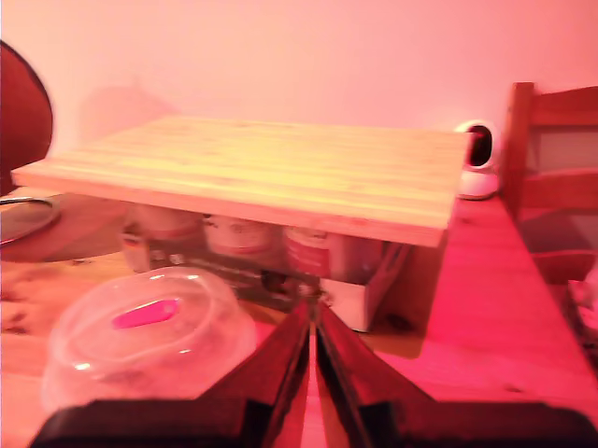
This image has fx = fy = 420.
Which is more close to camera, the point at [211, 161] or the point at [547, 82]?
point at [211, 161]
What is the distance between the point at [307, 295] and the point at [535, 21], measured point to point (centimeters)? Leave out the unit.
57.3
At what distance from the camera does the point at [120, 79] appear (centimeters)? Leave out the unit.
81.5
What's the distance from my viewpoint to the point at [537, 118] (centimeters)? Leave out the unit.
82.1
